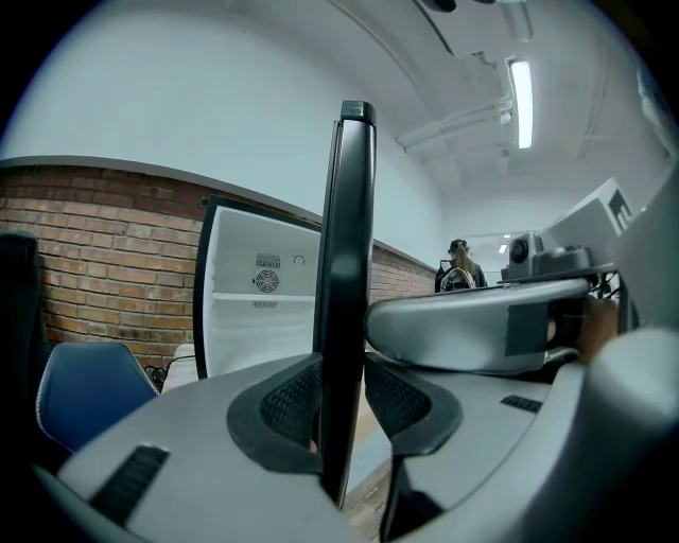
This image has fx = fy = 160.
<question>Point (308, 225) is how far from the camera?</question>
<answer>42.3 cm</answer>
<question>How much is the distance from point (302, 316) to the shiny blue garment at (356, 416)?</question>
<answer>No shiny blue garment in this image</answer>
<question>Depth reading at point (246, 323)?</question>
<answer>50.3 cm</answer>
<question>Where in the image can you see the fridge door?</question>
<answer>(348, 232)</answer>
